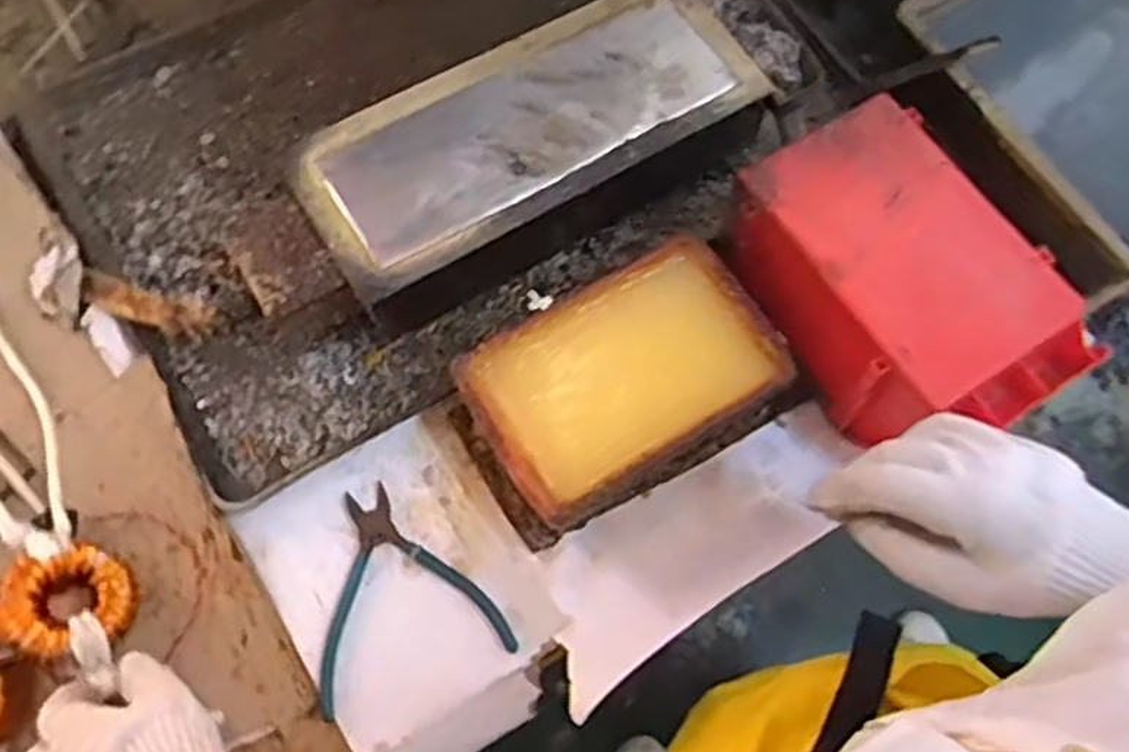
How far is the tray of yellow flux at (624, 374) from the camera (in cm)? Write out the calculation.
Edge pixels: (495, 491), (781, 336)
True span ≈ 22.6 cm
Span in the image = sqrt((781 - 495)^2 + (491 - 336)^2) = 325 px
Focal length ≈ 910 px
Distance = focal length * true span / span in the image = 910 * 22.6 / 325 = 63.3 cm
